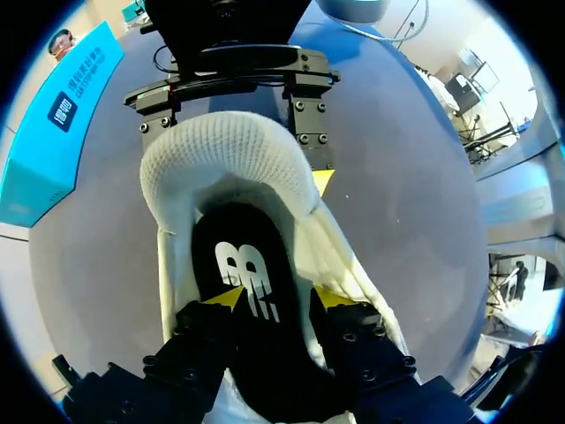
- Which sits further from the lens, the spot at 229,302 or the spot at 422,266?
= spot at 422,266
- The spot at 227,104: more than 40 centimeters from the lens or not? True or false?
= False.
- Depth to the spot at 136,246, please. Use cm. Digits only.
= 14
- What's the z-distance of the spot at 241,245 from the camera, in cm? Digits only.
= 11
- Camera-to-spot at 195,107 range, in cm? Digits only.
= 16
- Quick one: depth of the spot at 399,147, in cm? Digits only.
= 18
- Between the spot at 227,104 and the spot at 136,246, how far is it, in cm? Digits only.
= 17
